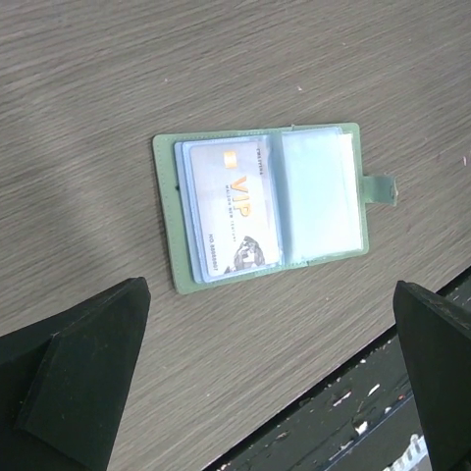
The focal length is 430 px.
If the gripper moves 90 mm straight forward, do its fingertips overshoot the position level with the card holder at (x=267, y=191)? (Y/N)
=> N
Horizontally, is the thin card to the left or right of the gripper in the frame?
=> left
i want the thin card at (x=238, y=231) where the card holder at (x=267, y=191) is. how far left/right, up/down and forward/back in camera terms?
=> 19 mm right; 28 mm up; 8 mm forward
